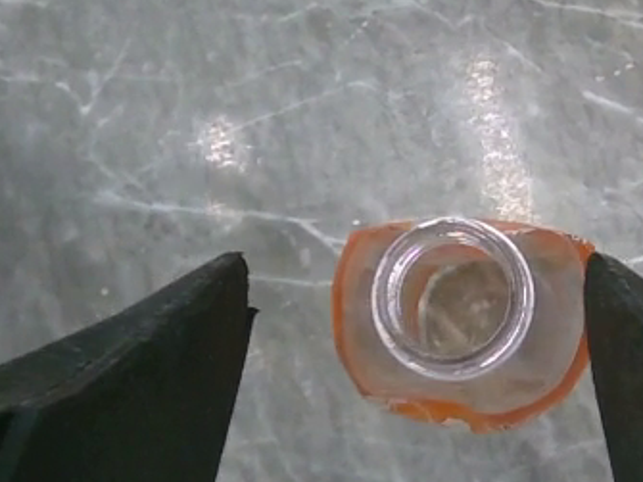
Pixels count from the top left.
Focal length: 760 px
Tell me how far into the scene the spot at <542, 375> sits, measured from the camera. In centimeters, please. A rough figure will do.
15 cm.
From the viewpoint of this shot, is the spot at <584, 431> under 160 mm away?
No
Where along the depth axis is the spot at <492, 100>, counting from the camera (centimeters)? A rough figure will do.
Close to 36 cm.
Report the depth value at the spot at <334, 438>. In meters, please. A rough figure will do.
It's about 0.35 m away.
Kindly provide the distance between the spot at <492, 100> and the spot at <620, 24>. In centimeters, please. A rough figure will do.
Straight line: 8 cm.
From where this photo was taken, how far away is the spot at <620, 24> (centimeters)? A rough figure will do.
Around 35 cm.
